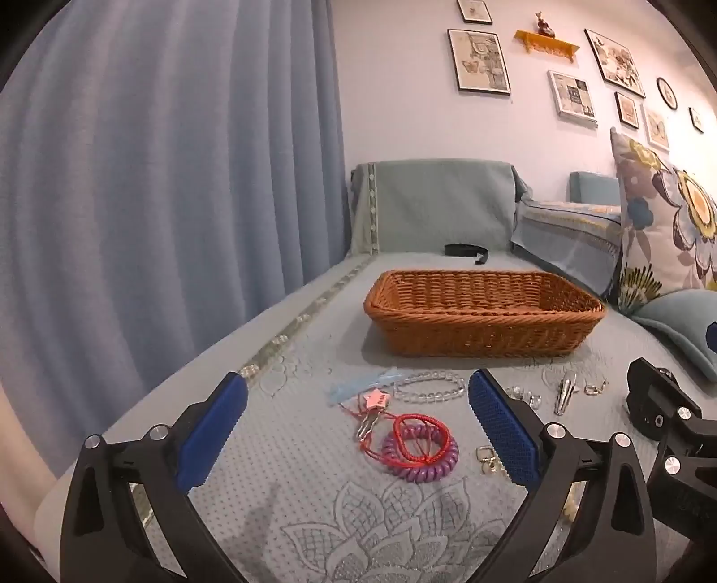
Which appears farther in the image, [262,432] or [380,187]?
[380,187]

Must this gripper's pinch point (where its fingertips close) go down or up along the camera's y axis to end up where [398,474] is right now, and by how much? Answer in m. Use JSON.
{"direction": "down", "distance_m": 0.103}

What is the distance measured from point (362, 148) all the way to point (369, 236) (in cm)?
51.6

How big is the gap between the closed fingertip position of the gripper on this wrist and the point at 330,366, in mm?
239

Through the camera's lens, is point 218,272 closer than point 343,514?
No

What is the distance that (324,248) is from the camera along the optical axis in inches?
39.07

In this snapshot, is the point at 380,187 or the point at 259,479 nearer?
the point at 259,479

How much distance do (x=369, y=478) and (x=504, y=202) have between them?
4.066ft

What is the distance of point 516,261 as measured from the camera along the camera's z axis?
0.96 metres

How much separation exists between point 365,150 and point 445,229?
2.003ft

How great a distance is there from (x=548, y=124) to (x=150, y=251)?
1.75 meters

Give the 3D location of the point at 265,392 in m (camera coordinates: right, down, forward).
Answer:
(-0.115, 0.118, 0.312)

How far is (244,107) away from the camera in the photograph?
20.97 inches

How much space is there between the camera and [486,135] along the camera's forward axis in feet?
3.73

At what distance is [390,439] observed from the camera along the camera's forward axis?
21.9 centimetres

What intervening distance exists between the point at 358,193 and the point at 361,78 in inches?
28.58

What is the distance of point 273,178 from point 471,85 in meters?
1.19

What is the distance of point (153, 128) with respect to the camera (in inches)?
12.01

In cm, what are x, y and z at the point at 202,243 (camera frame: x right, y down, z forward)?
(-31.0, -10.6, 47.7)

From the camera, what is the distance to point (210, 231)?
484 mm

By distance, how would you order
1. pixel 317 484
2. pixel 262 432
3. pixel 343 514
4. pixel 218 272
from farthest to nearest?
pixel 218 272 > pixel 262 432 > pixel 317 484 > pixel 343 514

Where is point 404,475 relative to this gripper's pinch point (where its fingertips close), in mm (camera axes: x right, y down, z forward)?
(36, 103, 48)

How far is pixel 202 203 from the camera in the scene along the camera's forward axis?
460mm

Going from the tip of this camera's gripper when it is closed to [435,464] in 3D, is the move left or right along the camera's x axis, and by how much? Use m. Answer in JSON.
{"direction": "right", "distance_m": 0.060}

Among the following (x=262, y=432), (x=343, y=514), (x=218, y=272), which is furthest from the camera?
(x=218, y=272)

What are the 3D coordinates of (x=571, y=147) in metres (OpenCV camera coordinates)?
(1.176, -0.825, 1.009)

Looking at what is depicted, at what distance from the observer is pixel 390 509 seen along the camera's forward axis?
15.2cm
